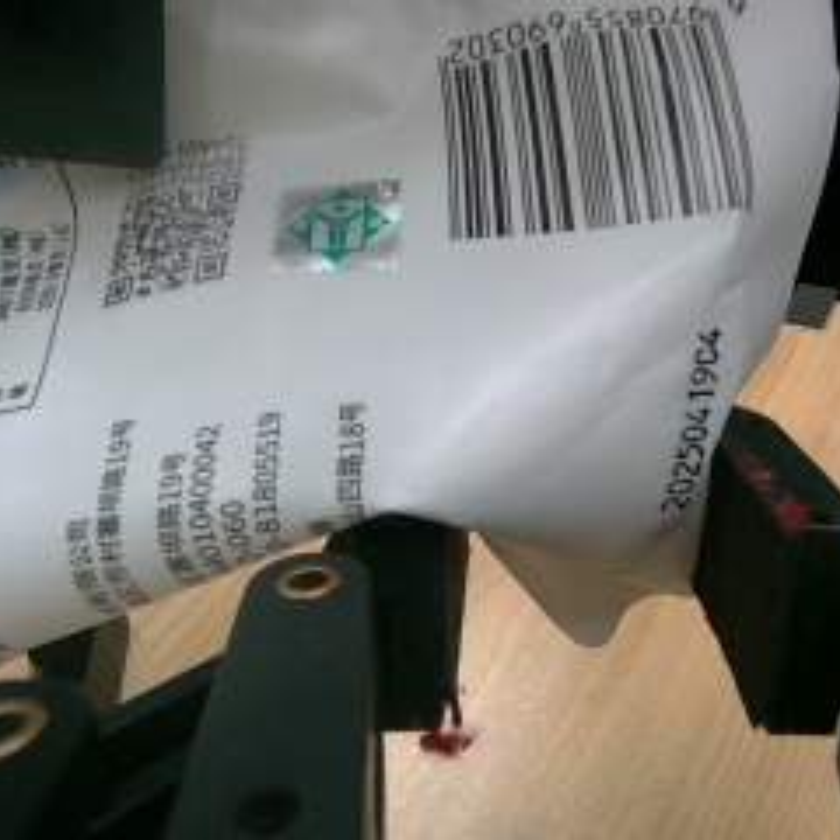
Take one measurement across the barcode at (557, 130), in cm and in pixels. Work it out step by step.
True size ≈ 2.6 cm
Edges: (449, 143), (741, 108)
Size in the image = sqrt((741 - 449)^2 + (143 - 108)^2) = 294 px
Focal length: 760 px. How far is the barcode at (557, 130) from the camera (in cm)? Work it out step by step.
Distance = focal length * true size / size in the image = 760 * 2.6 / 294 = 6.7 cm
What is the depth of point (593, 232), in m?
0.07
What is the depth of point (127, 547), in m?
0.08
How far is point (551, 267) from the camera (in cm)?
6.7
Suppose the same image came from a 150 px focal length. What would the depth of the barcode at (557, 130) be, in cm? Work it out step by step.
Distance = focal length * true size / size in the image = 150 * 2.6 / 294 = 1.3 cm
